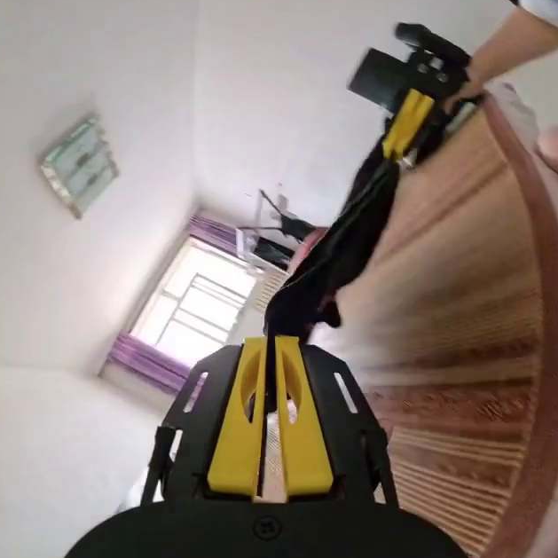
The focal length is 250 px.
The camera's distance to point (155, 328) comes out to 532 cm.
The z-distance from the camera to point (191, 320) is 559 cm.
The camera's distance to point (202, 266) comes out to 616 cm.
